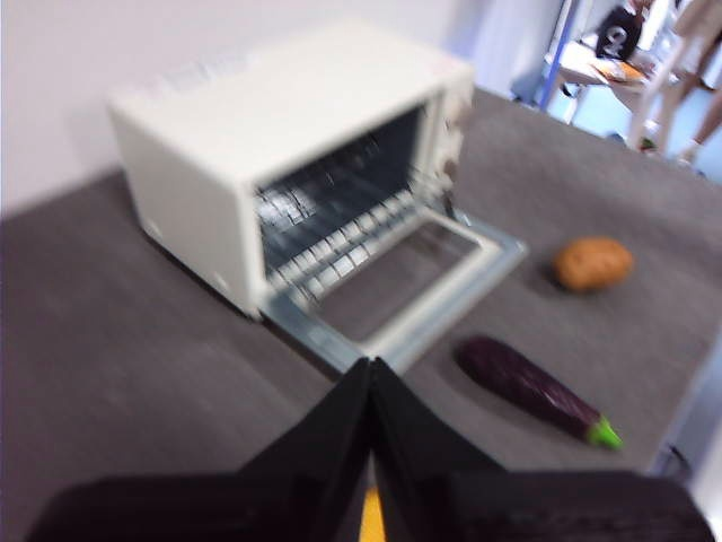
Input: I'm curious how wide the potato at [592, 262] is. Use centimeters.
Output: I'd put it at 6.1 centimeters.
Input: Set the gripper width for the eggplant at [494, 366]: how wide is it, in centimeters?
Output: I'd put it at 4.1 centimeters.
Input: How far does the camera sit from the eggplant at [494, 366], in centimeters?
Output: Depth: 51.6 centimeters.
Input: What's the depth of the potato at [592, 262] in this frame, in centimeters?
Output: Around 60.4 centimeters.
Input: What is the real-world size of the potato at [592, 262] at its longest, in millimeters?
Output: Approximately 91 millimeters.
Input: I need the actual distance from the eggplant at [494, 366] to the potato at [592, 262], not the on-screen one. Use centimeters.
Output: 19.4 centimeters
